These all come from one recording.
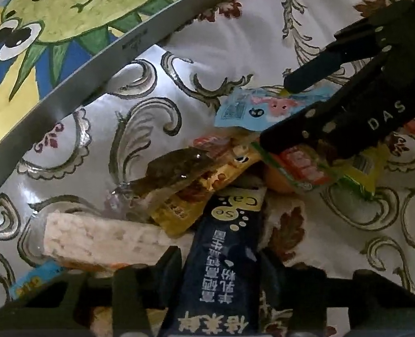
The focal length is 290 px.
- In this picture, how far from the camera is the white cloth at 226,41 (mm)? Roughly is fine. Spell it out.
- Two hundred thirty-six millimetres
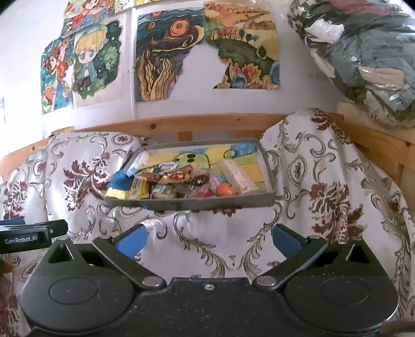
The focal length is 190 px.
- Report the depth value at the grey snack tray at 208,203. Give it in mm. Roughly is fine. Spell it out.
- Three hundred forty-eight millimetres
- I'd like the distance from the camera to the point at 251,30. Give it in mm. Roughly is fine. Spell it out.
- Five hundred twenty-seven millimetres
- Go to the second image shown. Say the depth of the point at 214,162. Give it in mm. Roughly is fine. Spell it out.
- Five hundred five millimetres
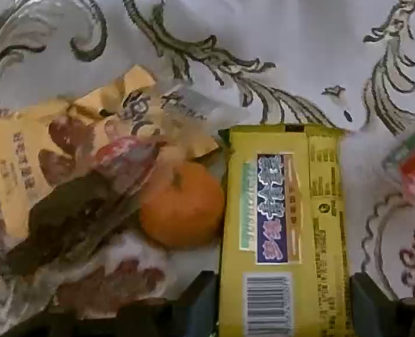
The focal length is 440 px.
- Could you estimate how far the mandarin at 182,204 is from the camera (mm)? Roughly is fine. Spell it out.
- One hundred sixty-six millimetres
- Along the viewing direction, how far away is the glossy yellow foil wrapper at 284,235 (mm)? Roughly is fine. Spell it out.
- One hundred fifty-seven millimetres
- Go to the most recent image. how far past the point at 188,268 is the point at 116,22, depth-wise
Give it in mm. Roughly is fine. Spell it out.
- Thirty-three millimetres
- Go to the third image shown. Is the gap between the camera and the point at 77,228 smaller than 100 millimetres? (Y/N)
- N
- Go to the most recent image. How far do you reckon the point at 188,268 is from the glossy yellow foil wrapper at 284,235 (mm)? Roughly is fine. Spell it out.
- Thirty-nine millimetres
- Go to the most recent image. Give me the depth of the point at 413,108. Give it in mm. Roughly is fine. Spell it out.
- Two hundred ten millimetres
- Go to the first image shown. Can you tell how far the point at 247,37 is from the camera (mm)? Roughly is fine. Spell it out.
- Two hundred forty-nine millimetres
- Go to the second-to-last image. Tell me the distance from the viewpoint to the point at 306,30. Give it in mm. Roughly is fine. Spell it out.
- Three hundred fifty-nine millimetres
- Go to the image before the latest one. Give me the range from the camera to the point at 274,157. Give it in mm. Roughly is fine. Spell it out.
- Four hundred fifty millimetres
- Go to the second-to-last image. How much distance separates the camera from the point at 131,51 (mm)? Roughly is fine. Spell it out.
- Five hundred sixty-six millimetres
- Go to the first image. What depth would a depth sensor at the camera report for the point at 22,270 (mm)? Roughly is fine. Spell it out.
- One hundred seventy-one millimetres
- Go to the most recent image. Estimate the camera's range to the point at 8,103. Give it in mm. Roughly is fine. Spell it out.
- Two hundred one millimetres
